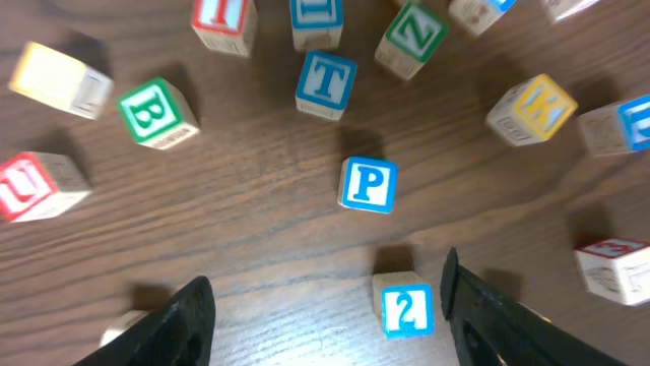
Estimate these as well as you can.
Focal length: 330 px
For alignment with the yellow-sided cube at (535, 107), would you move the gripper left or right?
right
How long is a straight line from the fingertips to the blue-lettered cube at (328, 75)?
roughly 13.6 centimeters
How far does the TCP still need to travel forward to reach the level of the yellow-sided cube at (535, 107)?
roughly 12.7 centimeters
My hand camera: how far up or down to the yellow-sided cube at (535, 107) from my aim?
3.0 centimeters up
